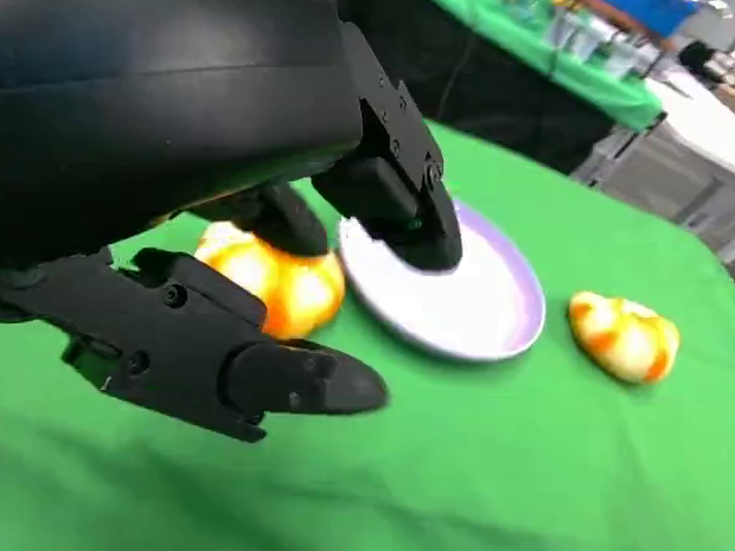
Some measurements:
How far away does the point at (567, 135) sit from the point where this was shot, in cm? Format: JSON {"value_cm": 101.9}
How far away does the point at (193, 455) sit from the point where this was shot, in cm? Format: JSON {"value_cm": 24.5}
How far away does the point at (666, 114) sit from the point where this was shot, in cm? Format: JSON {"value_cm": 98.5}
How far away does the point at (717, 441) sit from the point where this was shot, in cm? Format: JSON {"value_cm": 41.7}
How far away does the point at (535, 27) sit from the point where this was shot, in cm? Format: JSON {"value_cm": 97.4}
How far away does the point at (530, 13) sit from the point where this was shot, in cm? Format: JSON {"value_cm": 104.0}
